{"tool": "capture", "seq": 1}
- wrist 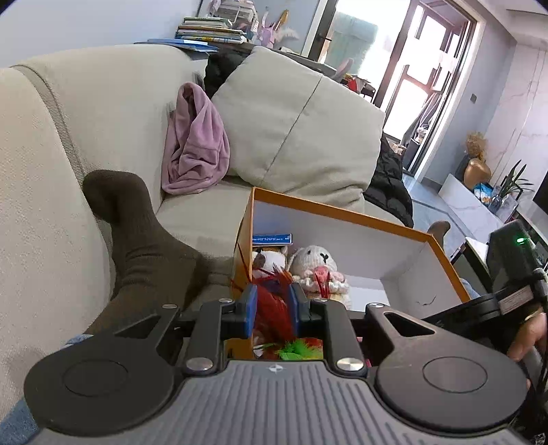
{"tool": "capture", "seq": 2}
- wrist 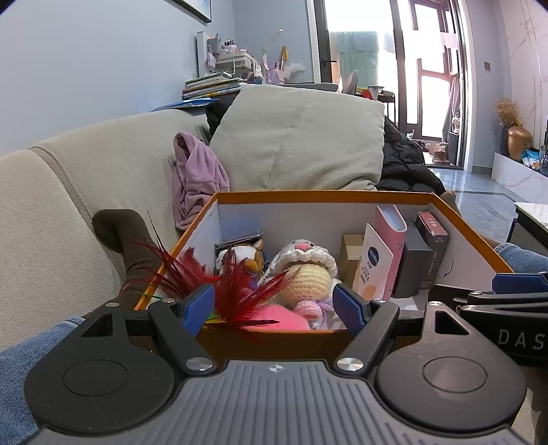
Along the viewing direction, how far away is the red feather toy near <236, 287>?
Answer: About 20.6 centimetres
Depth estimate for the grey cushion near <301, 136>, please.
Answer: About 55.6 centimetres
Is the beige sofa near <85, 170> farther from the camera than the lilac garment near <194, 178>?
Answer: Nope
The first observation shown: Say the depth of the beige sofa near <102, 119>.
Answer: About 26.7 centimetres
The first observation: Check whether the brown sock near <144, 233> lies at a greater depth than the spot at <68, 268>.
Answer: Yep
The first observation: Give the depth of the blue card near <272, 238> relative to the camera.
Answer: About 31.6 centimetres
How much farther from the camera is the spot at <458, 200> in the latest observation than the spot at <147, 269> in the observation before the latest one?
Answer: 131.7 centimetres
